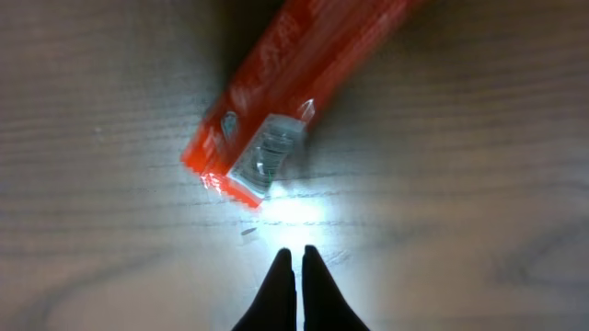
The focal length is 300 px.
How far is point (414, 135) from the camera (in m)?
0.107
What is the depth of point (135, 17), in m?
0.088
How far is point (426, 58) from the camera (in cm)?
9.5
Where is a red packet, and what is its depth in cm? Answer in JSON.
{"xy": [324, 33], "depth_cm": 8.3}
